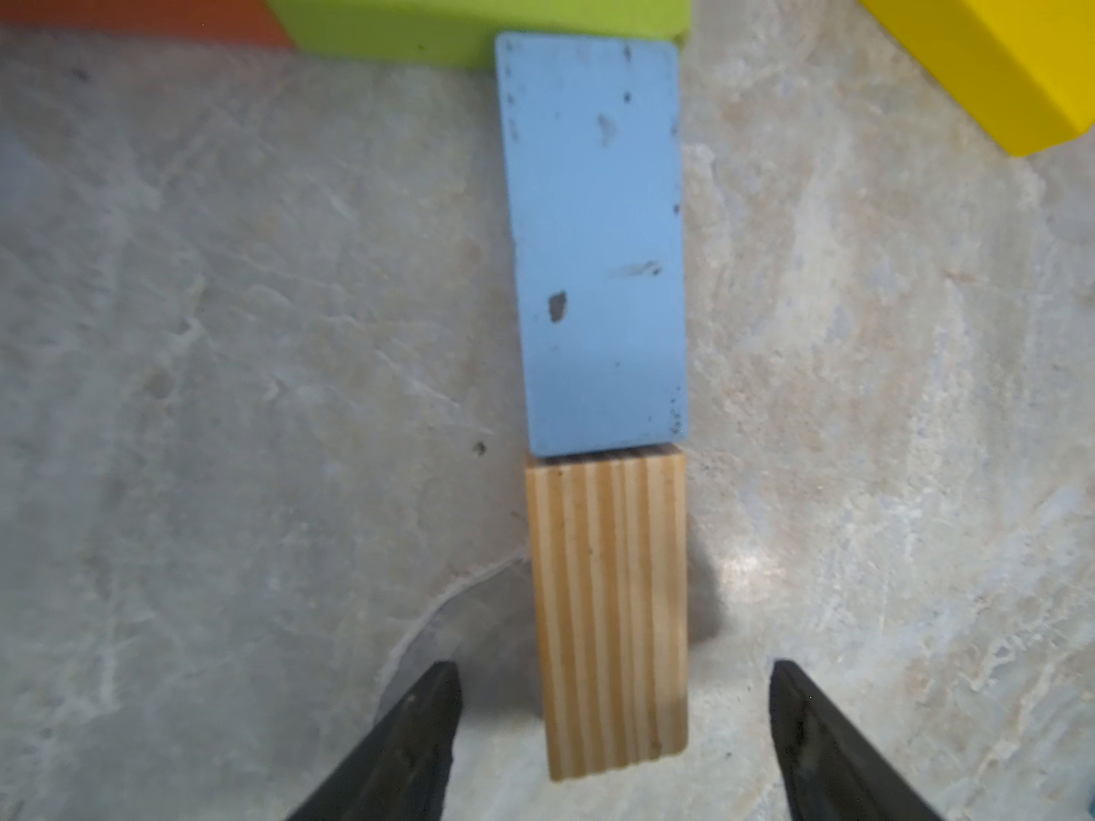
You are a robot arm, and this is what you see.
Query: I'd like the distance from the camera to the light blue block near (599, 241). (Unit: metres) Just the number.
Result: 0.073
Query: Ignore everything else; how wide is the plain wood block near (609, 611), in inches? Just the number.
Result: 1.1
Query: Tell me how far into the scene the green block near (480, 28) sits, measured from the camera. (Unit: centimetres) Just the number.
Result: 6.7
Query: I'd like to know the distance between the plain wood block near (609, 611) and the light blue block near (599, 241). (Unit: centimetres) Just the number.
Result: 6.1
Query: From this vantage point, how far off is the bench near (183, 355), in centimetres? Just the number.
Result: 7.6
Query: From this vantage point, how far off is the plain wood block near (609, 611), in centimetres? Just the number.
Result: 8.4
